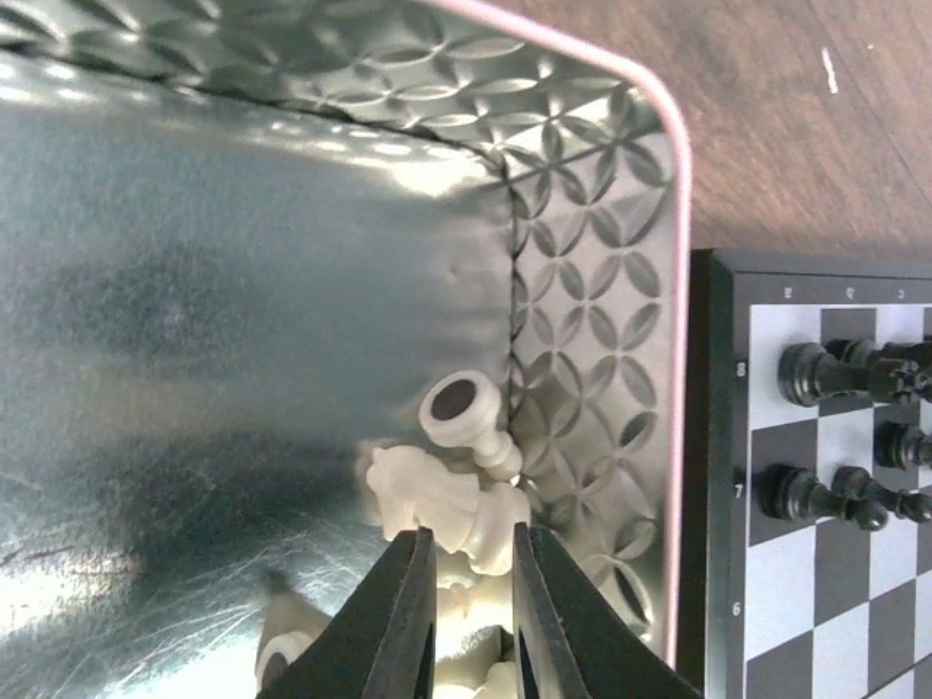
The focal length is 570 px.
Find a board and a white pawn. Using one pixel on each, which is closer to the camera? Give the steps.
Board: pixel (797, 610), depth ≈ 16.4 cm
White pawn: pixel (460, 408), depth ≈ 11.6 cm
Compare the depths: 11.6 < 16.4
Closer to the camera: white pawn
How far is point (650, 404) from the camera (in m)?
0.091
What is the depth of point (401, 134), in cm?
10.9
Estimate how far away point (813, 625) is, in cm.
16.8
